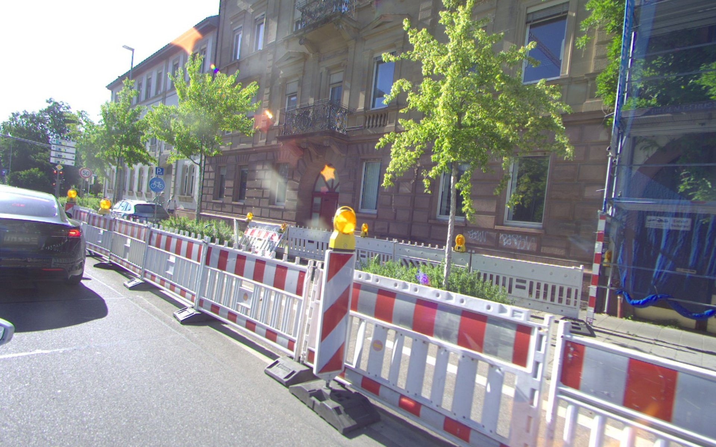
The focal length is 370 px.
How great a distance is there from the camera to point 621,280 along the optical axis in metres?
7.96

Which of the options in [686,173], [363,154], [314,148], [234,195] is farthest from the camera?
[234,195]

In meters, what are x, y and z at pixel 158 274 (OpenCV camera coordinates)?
(-3.37, 0.66, 6.15)

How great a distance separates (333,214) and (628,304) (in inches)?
405

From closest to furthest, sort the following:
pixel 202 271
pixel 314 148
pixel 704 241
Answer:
pixel 202 271 → pixel 704 241 → pixel 314 148

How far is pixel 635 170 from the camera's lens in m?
7.98

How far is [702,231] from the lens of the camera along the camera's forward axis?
19.6ft

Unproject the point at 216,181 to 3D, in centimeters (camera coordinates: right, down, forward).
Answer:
(-831, -292, 2130)

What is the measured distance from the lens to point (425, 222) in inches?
450

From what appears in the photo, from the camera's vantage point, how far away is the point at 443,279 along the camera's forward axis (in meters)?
6.99

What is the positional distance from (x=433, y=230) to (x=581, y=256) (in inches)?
157

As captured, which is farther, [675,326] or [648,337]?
[675,326]

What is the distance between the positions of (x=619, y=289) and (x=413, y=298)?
4981mm

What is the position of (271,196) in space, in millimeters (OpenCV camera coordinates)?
(-4129, -1683, 17205)

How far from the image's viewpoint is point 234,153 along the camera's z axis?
19.8 metres

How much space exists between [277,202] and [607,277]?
1325 cm

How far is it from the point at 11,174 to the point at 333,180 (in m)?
75.0

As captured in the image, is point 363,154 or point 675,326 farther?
point 363,154

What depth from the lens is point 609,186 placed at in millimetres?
8297

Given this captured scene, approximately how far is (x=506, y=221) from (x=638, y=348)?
15.1 ft

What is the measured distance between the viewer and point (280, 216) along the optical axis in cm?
1657

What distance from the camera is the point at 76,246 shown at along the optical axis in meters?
6.26

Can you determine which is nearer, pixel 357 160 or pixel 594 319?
pixel 594 319
